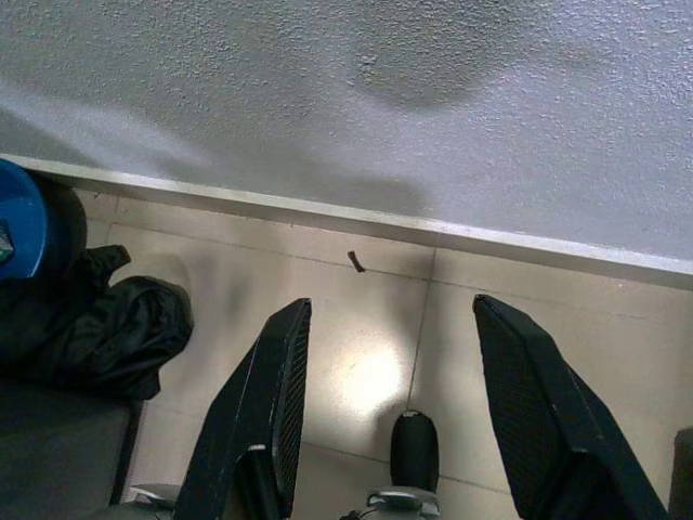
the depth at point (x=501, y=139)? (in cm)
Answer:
35.0 centimetres
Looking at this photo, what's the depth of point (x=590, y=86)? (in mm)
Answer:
265 millimetres
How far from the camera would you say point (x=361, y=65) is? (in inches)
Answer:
11.4 inches
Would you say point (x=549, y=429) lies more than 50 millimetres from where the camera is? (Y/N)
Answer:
Y
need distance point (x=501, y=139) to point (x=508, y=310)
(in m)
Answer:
0.284 metres
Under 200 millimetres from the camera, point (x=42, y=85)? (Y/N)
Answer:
N
